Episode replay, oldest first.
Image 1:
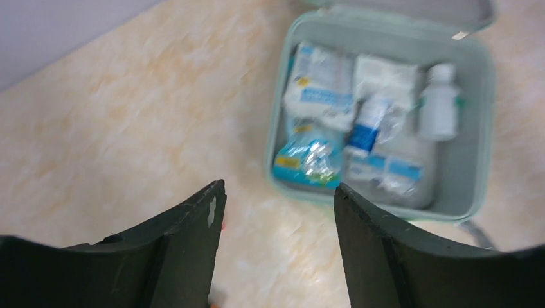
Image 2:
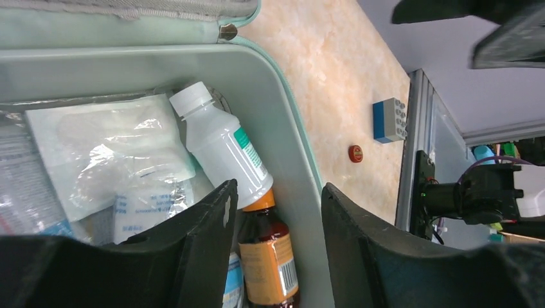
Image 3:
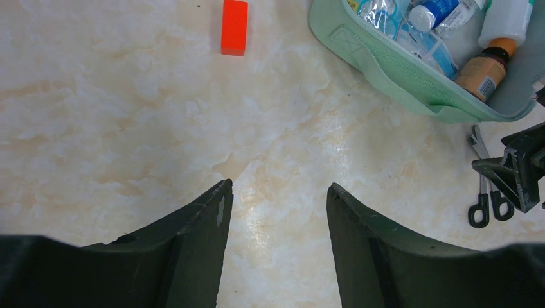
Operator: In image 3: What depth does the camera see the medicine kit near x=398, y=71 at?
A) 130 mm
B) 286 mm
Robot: B
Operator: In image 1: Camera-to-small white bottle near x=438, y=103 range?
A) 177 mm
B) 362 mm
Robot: B
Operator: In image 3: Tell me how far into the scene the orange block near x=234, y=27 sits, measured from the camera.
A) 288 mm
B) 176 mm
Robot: A
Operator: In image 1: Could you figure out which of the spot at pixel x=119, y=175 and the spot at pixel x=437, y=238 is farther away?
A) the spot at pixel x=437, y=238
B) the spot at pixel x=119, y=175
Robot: B
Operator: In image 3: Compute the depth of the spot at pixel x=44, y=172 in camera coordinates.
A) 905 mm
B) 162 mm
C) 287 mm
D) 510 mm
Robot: C
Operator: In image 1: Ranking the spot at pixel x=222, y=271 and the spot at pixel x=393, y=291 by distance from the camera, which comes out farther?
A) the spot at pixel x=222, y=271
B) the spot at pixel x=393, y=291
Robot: A
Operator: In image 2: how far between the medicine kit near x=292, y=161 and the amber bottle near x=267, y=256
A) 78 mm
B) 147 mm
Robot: A
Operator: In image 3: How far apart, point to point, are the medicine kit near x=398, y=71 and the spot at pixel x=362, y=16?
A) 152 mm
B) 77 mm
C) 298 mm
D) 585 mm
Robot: B
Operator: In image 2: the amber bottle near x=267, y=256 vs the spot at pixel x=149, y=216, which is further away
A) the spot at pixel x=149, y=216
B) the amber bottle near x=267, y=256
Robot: B
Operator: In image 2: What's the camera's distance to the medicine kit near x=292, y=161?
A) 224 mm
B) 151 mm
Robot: A
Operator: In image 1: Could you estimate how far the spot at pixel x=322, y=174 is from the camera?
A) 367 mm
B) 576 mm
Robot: A
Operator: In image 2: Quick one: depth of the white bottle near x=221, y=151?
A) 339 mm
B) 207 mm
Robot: B
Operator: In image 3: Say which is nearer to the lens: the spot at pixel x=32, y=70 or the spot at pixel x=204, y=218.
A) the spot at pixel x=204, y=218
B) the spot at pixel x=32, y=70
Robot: A
